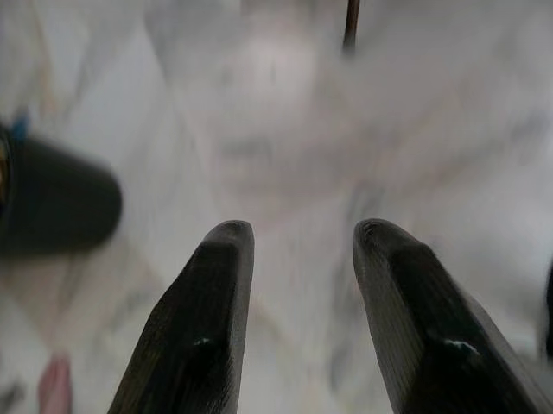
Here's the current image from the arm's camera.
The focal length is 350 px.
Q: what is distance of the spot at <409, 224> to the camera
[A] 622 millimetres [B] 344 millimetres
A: [A]
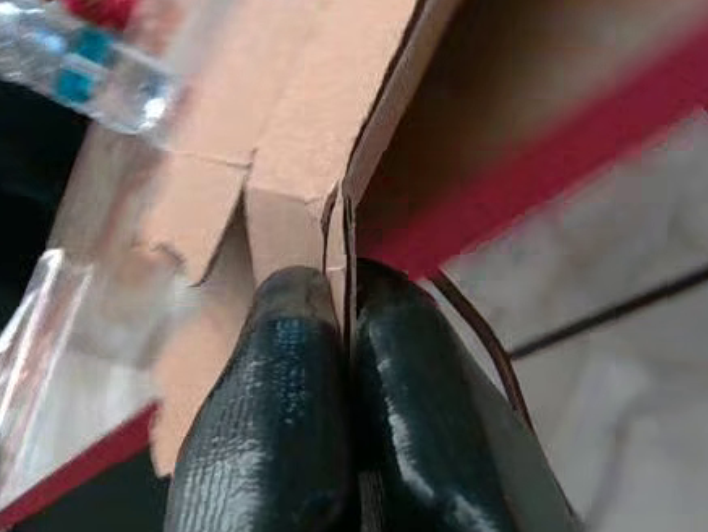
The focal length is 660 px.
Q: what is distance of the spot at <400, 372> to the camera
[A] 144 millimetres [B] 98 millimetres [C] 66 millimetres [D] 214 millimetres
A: [C]
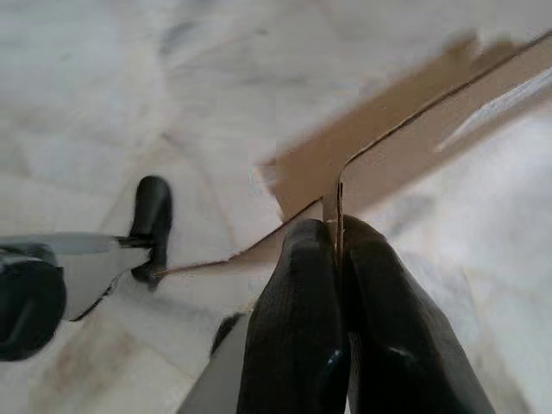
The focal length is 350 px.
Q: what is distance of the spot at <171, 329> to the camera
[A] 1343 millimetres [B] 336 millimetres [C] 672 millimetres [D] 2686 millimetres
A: [C]
